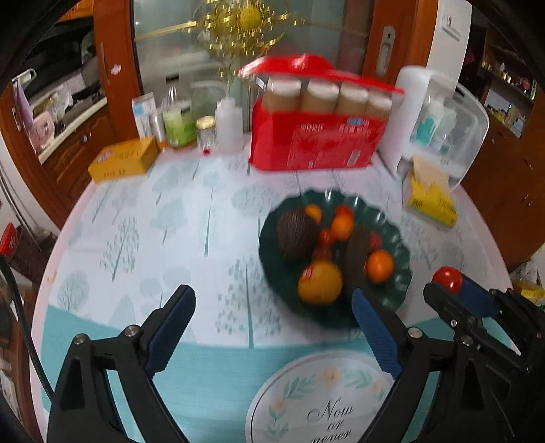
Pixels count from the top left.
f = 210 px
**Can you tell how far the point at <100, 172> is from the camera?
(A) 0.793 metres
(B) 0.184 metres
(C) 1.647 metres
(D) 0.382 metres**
D

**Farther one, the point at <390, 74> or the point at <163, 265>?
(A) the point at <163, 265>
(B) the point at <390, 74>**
B

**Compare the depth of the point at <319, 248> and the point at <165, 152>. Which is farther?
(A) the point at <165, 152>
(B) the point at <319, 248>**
A

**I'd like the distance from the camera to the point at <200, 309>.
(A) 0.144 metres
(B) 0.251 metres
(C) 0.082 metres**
B

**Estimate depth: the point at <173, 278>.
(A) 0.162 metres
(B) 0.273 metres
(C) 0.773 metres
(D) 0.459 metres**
B

